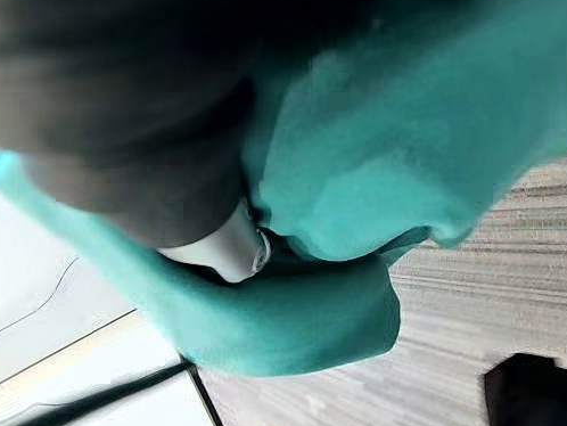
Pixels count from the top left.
Prompt: Tell me if point (364, 395) is nearer to the camera than 2000mm. Reply YES or NO.
Response: YES

Prompt: I want to know how far point (205, 246) is from the camera. Measure in mm.
Response: Point (205, 246) appears at a camera distance of 85mm.

Prompt: If you measured straight from point (314, 386) to point (205, 246) with a ruler, what would you get? Measure in mm.
Response: Going straight from point (314, 386) to point (205, 246) covers 1316mm.

Prompt: If I'm looking through this camera, how far away is point (314, 386)? Measure in mm.
Response: Point (314, 386) appears at a camera distance of 1230mm.

Prompt: For the log: distance between point (507, 128) and point (84, 317)? Measure in mm.
Response: The actual distance between point (507, 128) and point (84, 317) is close to 1700mm.

Prompt: Any idea how far point (364, 395) is from point (360, 68)? Measure in mm.
Response: Measured point to point, point (364, 395) and point (360, 68) are 1157mm apart.

Prompt: How far away does point (507, 128) sit from the point where this was shot? Measure in mm.
Response: Point (507, 128) sits 97mm from the camera.

Prompt: Now determine: point (360, 68) or point (84, 317), which is farther from the camera?
Response: Between point (360, 68) and point (84, 317), the object deeper in the scene is point (84, 317).

